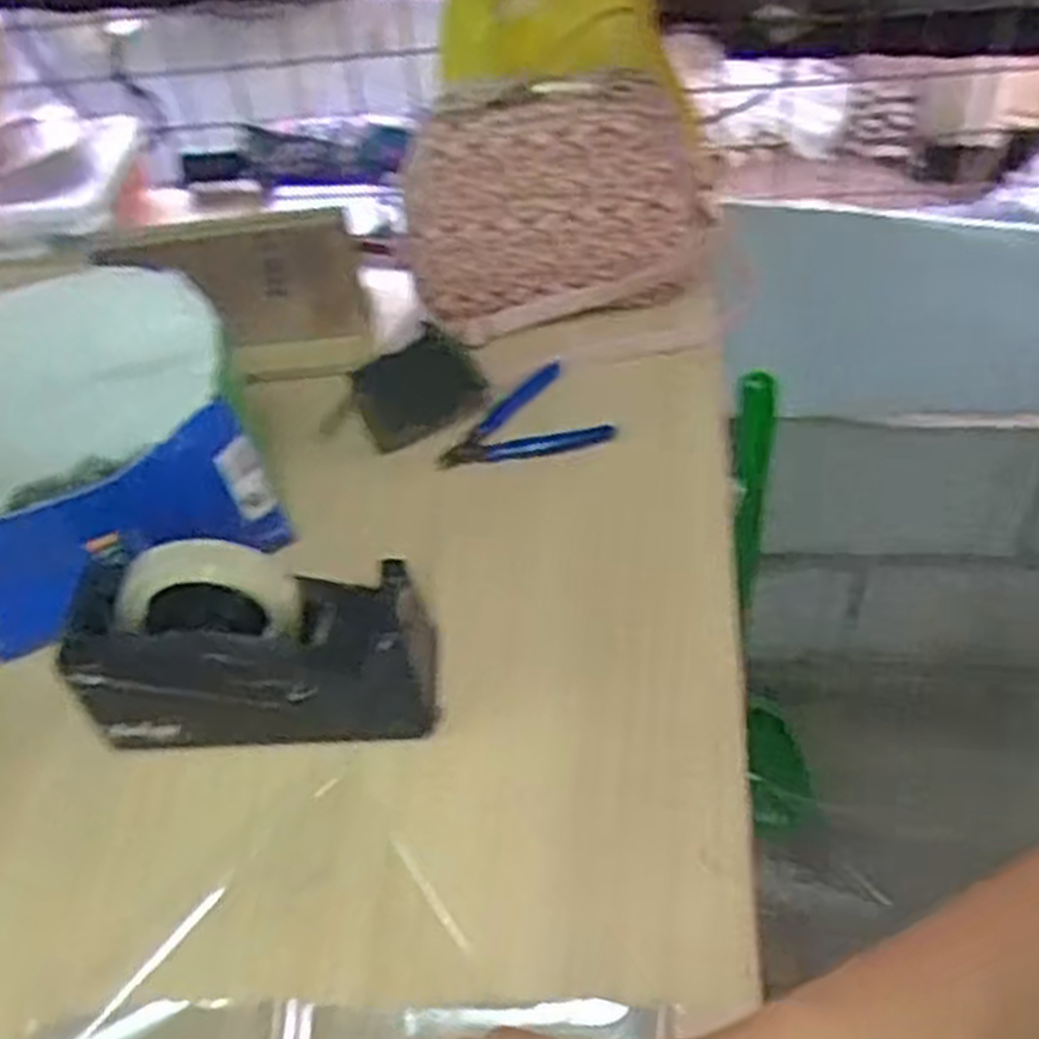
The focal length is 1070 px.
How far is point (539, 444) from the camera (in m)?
0.762
